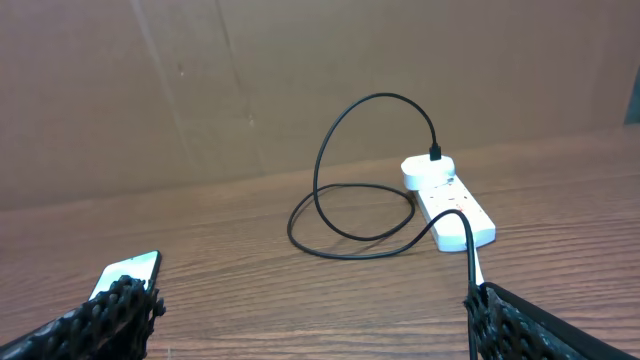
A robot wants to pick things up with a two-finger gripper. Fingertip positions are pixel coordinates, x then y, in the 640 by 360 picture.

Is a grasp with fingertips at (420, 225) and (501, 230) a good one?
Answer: Yes

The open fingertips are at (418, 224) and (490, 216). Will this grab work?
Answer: Yes

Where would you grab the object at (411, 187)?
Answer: [[419, 224], [494, 221]]

